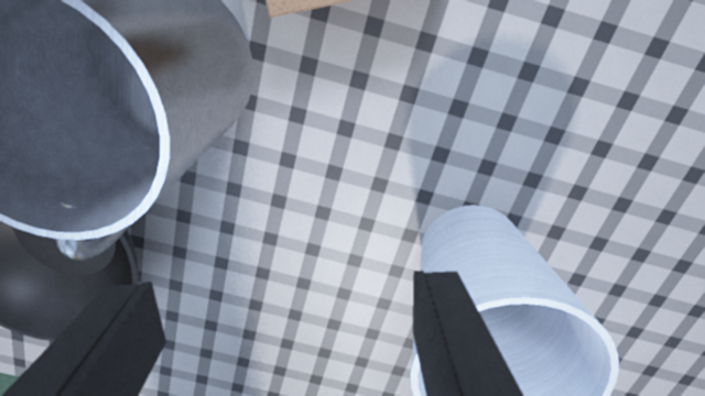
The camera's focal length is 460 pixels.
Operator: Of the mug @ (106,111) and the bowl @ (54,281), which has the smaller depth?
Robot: the mug
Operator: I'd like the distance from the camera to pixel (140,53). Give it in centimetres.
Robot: 14.4 cm
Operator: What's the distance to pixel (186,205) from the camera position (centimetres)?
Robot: 29.3 cm
